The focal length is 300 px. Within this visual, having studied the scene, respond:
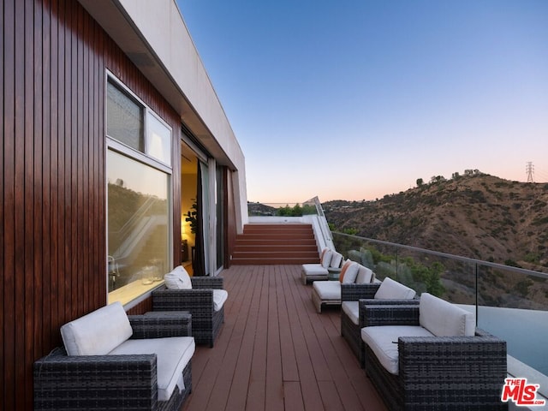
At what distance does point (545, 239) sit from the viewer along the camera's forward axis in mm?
24109

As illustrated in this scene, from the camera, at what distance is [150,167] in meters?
3.63

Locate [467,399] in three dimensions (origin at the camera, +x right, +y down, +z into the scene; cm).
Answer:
(129, 129, 200)

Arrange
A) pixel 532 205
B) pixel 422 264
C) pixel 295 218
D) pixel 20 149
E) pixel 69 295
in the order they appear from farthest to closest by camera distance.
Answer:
pixel 532 205, pixel 295 218, pixel 422 264, pixel 69 295, pixel 20 149

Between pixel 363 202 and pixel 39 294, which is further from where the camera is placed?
pixel 363 202

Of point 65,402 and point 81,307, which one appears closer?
point 65,402

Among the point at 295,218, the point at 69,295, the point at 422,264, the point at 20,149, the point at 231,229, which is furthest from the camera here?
the point at 295,218

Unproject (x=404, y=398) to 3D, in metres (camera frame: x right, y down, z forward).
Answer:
(0.86, 1.27, 1.98)

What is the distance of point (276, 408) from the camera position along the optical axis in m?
2.22

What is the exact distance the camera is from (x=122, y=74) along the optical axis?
2873 millimetres

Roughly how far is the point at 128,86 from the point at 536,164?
1422 inches

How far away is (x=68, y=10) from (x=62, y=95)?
24.2 inches

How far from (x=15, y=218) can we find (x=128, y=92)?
186cm

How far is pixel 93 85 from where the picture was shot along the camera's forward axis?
7.88 ft

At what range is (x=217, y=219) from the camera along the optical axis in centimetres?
869

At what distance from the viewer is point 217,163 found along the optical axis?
8.95 m

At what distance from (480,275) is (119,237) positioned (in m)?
3.52

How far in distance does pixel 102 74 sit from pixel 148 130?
98cm

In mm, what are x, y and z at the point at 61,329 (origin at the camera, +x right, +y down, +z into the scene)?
(-1278, 743, 1808)

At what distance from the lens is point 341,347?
338 cm

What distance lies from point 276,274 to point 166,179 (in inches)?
183

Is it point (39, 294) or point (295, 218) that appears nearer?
point (39, 294)

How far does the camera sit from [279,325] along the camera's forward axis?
13.4 feet
